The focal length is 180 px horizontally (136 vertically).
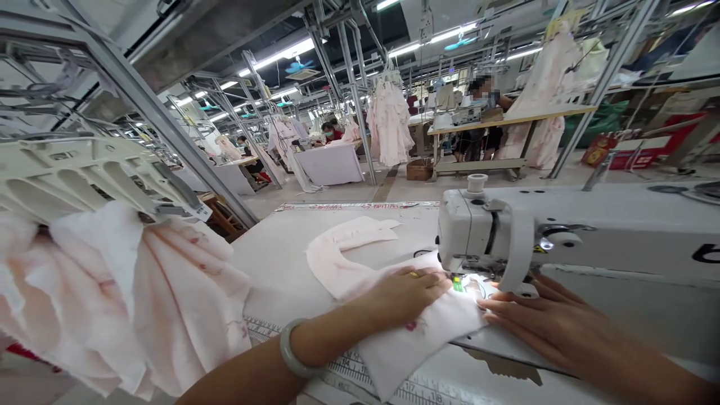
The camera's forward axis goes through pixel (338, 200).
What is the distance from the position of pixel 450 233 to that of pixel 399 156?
222.5cm

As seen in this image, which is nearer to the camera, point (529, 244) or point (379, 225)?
point (529, 244)

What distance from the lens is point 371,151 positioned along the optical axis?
295.7 centimetres

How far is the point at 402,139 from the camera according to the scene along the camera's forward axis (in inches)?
83.26

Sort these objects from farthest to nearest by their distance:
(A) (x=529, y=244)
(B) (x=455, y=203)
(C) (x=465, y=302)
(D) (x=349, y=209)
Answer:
1. (D) (x=349, y=209)
2. (C) (x=465, y=302)
3. (B) (x=455, y=203)
4. (A) (x=529, y=244)

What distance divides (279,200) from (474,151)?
3.258 meters

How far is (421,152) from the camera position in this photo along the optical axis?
349.4 cm

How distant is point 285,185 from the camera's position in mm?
3604

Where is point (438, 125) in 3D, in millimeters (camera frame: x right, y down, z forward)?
(1003, -1001, 1751)

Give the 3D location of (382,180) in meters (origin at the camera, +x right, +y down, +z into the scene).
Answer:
(0.692, -0.423, 2.724)

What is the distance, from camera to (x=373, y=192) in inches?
90.94

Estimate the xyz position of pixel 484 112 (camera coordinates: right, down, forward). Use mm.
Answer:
(1424, -1138, 1700)

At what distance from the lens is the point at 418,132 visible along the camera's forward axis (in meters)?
2.954

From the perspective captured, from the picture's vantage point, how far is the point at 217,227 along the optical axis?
1.758m

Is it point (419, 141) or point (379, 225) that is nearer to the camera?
point (379, 225)

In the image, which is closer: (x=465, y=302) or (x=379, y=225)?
(x=465, y=302)

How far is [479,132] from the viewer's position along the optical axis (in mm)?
2184

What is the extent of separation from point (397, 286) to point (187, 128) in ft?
14.597

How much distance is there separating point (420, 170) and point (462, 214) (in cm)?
230.9

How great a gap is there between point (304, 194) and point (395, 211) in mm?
2550

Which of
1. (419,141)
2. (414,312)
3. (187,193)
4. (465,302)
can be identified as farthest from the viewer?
(419,141)

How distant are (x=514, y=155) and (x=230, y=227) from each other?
3.443m

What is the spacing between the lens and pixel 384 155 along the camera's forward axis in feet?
7.260
